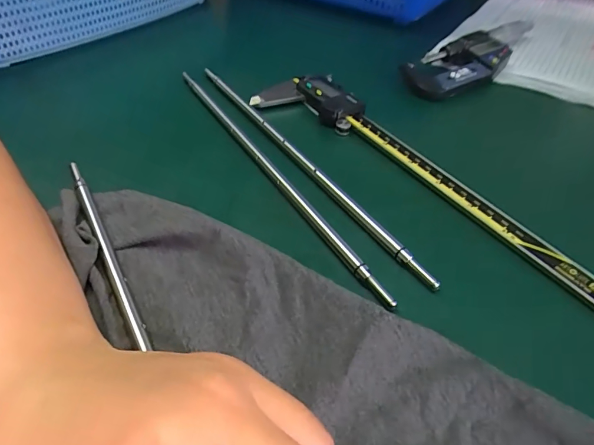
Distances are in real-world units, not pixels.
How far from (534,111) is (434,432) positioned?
31.3cm

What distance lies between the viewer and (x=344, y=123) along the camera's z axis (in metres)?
0.312

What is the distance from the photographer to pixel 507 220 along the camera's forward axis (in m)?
0.239

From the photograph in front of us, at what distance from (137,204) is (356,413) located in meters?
0.165

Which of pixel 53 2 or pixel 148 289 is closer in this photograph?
pixel 148 289

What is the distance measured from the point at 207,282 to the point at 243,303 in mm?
24

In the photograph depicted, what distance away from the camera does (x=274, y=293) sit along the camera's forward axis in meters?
0.202

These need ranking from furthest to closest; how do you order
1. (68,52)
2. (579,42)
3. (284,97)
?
1. (579,42)
2. (68,52)
3. (284,97)

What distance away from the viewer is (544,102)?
1.166 feet

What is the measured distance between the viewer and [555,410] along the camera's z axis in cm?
16.0

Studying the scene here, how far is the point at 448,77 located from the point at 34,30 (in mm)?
363

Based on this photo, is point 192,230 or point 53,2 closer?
point 192,230

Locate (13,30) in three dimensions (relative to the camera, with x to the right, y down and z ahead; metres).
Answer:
(-0.241, -0.163, 0.350)

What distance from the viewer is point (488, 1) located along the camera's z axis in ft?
1.651

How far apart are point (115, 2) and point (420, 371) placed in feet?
1.377

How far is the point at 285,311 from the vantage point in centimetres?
19.6

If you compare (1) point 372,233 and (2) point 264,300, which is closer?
(2) point 264,300

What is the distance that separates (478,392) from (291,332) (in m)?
0.082

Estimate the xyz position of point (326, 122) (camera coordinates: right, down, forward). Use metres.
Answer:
(0.023, -0.078, 0.320)

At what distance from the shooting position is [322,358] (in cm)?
17.7

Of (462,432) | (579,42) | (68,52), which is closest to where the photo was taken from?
(462,432)

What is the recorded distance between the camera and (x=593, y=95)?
0.341 metres

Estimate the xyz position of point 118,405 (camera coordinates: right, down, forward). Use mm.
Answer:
(-49, 50, 113)
